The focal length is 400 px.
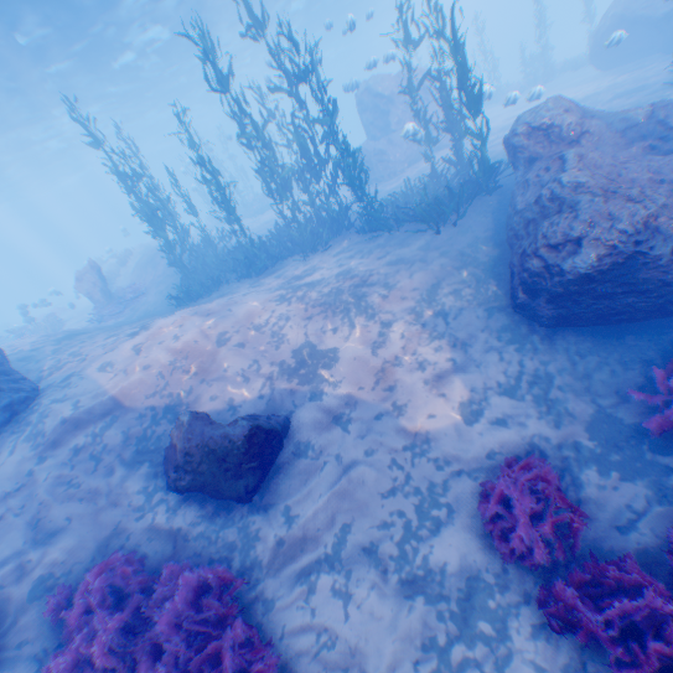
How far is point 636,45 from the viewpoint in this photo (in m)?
19.5

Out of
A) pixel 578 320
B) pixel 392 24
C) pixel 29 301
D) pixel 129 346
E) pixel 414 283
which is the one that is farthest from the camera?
pixel 29 301

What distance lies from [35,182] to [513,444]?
207 feet

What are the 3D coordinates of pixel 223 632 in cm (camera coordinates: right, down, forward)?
(-148, 388, 501)

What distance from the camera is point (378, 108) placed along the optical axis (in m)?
22.6

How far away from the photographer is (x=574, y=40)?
56199 mm

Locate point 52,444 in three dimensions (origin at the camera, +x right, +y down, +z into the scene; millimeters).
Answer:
(-5883, 2252, 8098)

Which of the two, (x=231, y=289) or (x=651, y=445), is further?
(x=231, y=289)

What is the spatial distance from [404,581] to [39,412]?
872cm

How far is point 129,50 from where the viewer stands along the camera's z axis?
2670 cm

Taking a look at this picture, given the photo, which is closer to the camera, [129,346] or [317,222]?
[129,346]

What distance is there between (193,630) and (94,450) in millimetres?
4345

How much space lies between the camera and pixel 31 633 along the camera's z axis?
5718mm

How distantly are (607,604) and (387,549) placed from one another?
2.60 m

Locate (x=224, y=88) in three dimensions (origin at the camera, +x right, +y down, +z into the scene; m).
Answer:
(-3.35, -7.40, 12.22)

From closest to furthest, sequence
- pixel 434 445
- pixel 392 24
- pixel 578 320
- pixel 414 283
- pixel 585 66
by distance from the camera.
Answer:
pixel 434 445
pixel 578 320
pixel 414 283
pixel 585 66
pixel 392 24

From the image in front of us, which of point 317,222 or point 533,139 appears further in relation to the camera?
point 317,222

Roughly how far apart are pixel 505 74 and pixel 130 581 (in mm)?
68164

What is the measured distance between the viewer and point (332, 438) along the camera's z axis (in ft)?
23.1

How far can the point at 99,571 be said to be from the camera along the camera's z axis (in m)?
5.94

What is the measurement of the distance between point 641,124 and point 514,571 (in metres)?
9.80

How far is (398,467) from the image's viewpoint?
638 cm

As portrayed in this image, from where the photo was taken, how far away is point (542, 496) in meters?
5.71
